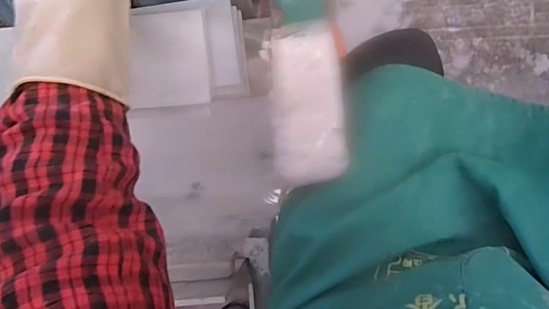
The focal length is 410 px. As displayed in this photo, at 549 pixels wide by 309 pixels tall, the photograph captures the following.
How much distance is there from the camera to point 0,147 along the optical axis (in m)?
0.26

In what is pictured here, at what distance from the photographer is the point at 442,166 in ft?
1.50

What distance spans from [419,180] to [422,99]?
114 millimetres

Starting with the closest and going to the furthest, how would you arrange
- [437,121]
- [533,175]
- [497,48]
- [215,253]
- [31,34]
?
1. [31,34]
2. [533,175]
3. [437,121]
4. [215,253]
5. [497,48]

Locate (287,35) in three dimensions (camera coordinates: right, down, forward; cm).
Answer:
(1.3, -12.5, 42.9)

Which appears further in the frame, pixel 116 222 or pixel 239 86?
pixel 239 86

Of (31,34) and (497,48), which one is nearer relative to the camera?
(31,34)

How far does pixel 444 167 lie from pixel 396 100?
0.10 meters

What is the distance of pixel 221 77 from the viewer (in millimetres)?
481

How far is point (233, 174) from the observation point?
120.3 centimetres

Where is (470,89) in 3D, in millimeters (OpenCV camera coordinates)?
(242, -80, 506)

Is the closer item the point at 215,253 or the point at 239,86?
the point at 239,86

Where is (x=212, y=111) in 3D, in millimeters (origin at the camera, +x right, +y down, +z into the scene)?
(-179, -125, 1188)

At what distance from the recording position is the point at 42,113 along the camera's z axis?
0.26 meters

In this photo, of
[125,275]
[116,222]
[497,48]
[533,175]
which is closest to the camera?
[125,275]

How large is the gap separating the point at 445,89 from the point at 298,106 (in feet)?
0.68

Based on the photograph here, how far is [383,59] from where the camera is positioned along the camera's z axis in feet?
1.94

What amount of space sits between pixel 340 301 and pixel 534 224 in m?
0.21

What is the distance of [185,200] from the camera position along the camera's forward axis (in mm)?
1158

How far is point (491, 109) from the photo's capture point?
1.637 ft

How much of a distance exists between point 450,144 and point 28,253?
0.45 m

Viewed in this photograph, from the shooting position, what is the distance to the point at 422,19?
110.0 cm

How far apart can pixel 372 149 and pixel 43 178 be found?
0.34 m
